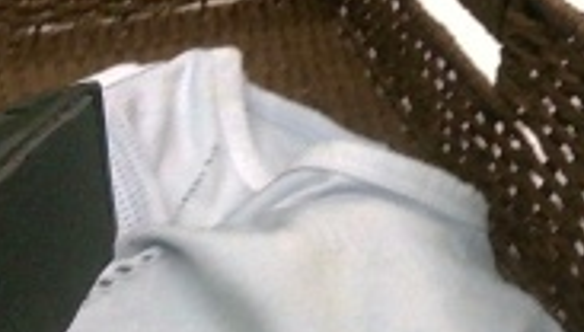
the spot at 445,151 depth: 30.5 centimeters
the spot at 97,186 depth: 9.0 centimeters
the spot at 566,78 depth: 20.0 centimeters
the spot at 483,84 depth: 25.3 centimeters
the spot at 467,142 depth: 28.2 centimeters
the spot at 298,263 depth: 19.0 centimeters
